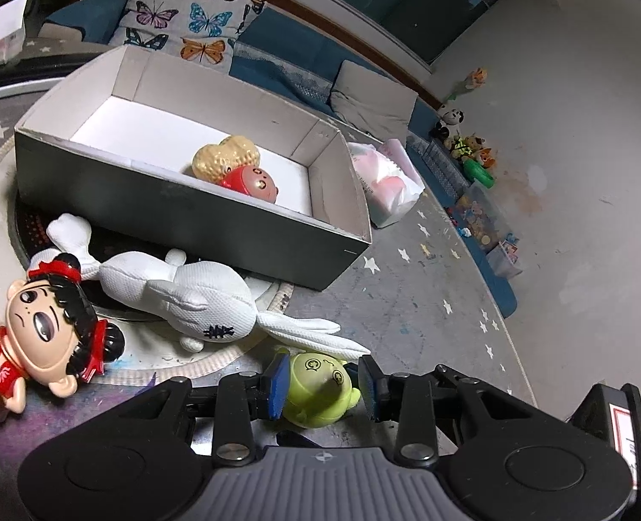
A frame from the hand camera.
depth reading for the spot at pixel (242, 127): 13.5 inches
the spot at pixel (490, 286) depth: 63.2 inches
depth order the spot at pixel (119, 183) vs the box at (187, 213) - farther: the box at (187, 213)
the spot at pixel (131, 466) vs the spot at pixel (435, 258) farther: the spot at pixel (435, 258)
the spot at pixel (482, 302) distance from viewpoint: 20.5 inches
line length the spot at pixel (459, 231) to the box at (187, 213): 67.6 inches
